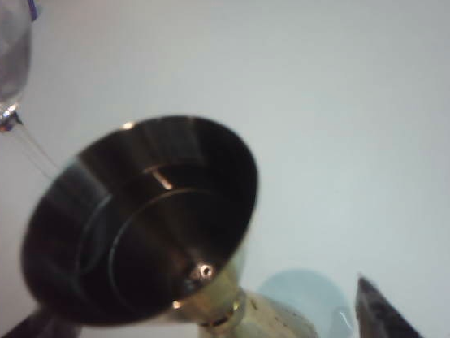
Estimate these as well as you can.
How far apart are the jaw tips and the jigger at (136, 231)?
about 1.1 in

